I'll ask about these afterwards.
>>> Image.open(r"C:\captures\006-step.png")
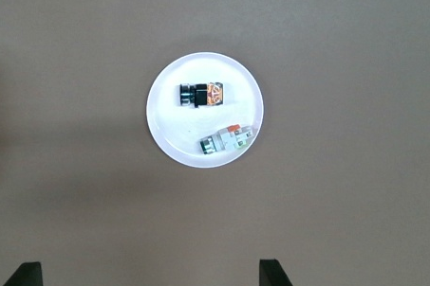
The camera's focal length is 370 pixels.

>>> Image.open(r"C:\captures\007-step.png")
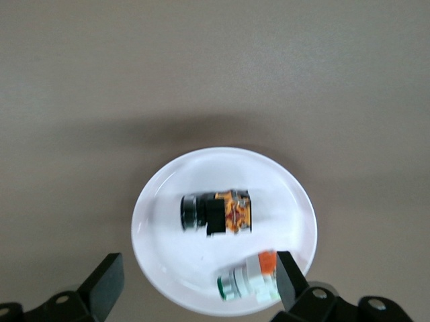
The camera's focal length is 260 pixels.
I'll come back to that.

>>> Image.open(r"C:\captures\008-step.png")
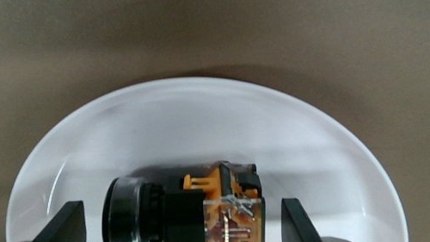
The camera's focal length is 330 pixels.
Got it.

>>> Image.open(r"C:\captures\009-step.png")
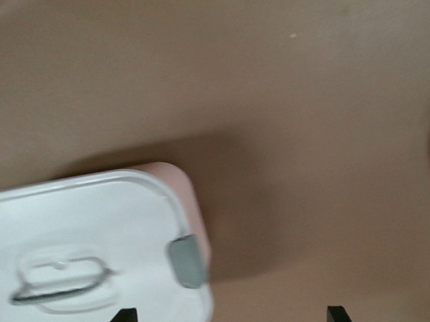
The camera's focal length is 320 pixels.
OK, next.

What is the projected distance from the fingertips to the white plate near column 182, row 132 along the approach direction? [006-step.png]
roughly 0.442 m
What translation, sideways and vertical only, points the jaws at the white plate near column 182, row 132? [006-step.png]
right 0.028 m, up 0.010 m
